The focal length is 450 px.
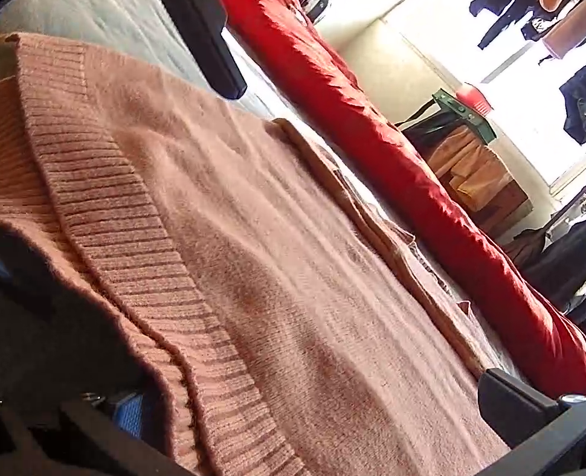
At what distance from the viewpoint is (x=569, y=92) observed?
1787mm

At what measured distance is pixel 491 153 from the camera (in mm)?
1892

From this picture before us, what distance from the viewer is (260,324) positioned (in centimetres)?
20.9

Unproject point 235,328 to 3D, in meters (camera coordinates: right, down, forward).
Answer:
(-0.026, 0.040, 0.197)

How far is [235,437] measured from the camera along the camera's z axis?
6.06 inches

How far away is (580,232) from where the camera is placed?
158.7cm

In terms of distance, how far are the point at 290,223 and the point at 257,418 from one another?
19.2cm

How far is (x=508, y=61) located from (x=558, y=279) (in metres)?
1.55

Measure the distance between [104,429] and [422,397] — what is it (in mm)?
256

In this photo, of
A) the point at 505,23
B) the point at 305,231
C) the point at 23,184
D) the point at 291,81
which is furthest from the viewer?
the point at 505,23

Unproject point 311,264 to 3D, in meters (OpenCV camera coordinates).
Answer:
(0.012, 0.018, 0.307)

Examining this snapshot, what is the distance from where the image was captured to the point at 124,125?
25.4cm

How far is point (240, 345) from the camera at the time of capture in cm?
19.2

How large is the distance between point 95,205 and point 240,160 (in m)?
0.18

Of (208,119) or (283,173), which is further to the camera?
(283,173)

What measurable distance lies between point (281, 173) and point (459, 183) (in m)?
1.70

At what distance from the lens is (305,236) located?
34.2 cm

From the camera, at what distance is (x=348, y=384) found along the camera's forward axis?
226 millimetres

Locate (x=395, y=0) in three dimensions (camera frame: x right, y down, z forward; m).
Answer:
(0.647, -1.603, 2.670)

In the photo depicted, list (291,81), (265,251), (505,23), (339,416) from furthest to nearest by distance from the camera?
1. (505,23)
2. (291,81)
3. (265,251)
4. (339,416)

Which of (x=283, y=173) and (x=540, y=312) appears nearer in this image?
(x=283, y=173)

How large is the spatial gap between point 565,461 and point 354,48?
119.12 inches

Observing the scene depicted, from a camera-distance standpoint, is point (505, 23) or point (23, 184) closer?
point (23, 184)
